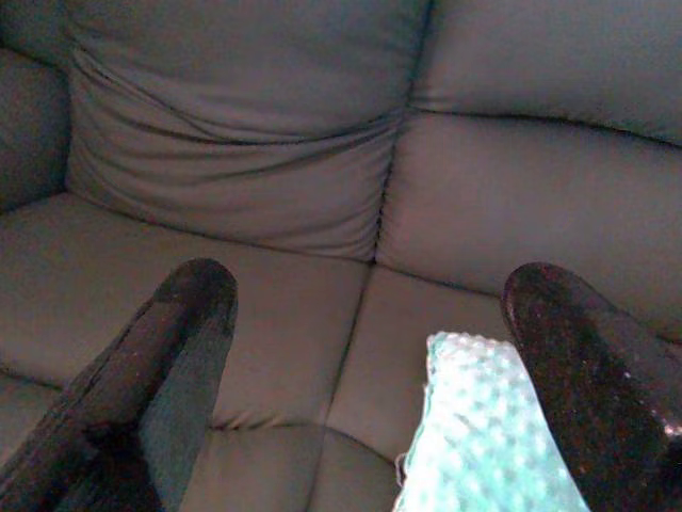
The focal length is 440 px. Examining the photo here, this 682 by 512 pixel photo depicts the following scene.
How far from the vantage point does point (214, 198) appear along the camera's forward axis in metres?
0.628

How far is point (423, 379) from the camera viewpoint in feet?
1.615

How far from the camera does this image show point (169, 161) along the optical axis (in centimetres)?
62.2

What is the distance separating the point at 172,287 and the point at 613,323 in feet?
0.262

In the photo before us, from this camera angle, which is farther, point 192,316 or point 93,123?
point 93,123

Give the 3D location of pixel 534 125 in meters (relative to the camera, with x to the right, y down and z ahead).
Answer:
(0.261, -0.177, 0.590)

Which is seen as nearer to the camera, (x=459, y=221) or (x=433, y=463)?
(x=433, y=463)

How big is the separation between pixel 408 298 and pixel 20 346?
1.523 feet

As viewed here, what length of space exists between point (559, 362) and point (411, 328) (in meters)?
0.489

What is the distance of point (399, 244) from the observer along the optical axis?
2.130 feet

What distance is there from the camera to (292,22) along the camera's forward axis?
53.5 cm

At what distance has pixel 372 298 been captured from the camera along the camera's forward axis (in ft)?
1.990

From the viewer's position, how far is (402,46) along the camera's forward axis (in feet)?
1.894

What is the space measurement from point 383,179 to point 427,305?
0.652 ft

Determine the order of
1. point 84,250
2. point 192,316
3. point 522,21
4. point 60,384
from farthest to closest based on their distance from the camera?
1. point 84,250
2. point 522,21
3. point 60,384
4. point 192,316

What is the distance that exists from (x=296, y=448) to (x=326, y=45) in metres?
0.472

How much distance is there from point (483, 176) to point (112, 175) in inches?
21.42

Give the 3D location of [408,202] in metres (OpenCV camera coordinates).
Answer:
(0.096, -0.077, 0.639)

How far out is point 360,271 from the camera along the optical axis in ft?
2.128

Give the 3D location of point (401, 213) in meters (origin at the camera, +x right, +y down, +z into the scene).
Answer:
(0.086, -0.060, 0.645)

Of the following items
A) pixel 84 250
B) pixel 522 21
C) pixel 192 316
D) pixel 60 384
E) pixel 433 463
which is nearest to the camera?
pixel 192 316

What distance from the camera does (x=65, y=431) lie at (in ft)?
0.181
